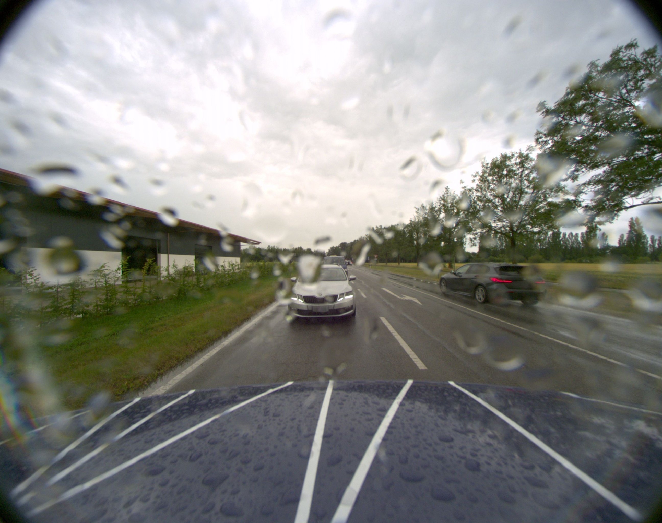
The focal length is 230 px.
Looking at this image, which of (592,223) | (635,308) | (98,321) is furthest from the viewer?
(592,223)

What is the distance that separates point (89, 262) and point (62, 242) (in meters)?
2.85

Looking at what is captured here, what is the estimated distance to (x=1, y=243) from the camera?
32.0 m

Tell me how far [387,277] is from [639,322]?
16.2m

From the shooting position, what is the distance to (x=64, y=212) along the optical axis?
67.3 ft

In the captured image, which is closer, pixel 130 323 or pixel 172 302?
pixel 130 323

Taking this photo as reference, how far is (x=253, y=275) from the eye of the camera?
863 inches

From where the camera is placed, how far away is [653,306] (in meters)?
8.33

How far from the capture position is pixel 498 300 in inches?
275

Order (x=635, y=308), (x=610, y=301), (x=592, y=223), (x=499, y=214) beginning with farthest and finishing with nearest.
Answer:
(x=499, y=214), (x=592, y=223), (x=610, y=301), (x=635, y=308)

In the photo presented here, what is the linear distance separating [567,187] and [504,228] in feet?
20.5

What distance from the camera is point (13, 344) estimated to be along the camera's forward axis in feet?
17.2

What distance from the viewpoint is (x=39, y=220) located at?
18.8 meters

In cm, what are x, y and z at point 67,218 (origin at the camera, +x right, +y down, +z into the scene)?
(-2363, -407, 2075)

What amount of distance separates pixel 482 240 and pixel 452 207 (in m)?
10.6

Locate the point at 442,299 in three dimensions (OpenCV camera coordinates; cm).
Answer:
(453, 144, 950)

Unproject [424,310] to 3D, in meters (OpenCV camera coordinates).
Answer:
(2.92, 1.47, 7.36)

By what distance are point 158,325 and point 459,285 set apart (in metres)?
11.0

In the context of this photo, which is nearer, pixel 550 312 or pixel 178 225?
pixel 550 312

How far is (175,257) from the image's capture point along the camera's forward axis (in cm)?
3517

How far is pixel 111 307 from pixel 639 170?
61.2ft

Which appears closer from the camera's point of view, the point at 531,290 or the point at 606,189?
the point at 531,290

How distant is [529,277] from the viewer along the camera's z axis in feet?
20.4
